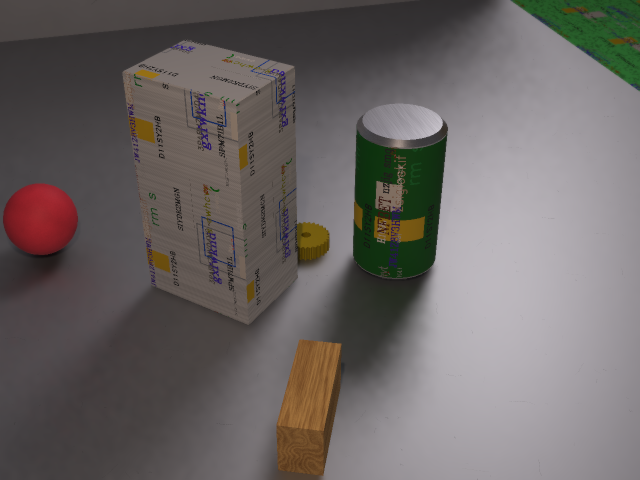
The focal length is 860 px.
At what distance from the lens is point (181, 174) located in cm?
58.2

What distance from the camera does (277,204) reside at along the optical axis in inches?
23.88

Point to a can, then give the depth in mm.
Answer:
(398,190), 619 mm

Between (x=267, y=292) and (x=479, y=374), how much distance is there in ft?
0.54

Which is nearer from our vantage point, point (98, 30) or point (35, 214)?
point (35, 214)

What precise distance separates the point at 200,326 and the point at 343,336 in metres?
0.10

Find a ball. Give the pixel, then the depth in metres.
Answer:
[40, 219], 0.660 metres

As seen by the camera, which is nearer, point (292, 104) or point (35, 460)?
point (35, 460)

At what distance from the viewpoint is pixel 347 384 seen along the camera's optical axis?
0.57 m

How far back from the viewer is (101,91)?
952mm

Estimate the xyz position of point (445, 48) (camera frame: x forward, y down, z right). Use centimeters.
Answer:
(105.8, -23.5, 15.4)

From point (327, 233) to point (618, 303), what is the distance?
23.0 cm

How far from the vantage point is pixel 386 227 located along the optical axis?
0.64 meters

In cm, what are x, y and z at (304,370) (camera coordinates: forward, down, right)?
(53.0, 8.0, -1.0)

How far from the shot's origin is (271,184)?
0.59 m

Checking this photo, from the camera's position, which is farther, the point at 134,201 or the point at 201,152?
the point at 134,201

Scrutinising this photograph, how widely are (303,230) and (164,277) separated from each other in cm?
12.3

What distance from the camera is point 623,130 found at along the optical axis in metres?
0.88

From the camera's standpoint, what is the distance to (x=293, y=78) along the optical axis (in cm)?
57.4
